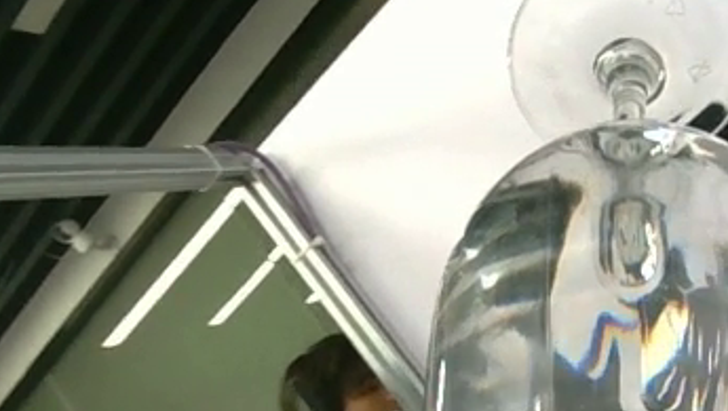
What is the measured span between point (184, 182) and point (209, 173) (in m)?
0.03

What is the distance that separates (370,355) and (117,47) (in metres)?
1.94

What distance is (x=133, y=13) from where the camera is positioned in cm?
255.7

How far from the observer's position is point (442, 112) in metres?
0.87

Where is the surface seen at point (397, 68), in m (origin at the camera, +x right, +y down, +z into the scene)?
(0.035, -0.128, 0.891)

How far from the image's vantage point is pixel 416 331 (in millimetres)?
897

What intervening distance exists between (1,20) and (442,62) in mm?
1646

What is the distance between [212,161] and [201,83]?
83.85 inches

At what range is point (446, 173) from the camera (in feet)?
2.85

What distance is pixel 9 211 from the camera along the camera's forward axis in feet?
9.79

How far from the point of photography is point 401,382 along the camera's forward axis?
2.867ft

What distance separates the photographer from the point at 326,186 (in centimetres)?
94.4

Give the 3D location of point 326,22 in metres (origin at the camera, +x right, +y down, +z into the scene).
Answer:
(-0.105, -0.548, 2.883)

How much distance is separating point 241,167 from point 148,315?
2.55 meters

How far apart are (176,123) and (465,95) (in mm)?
2301

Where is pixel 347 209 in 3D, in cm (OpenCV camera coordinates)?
(-1.5, 0.6, 93.1)

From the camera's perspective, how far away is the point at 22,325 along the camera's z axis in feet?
11.50

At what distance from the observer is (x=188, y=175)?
88.8 cm
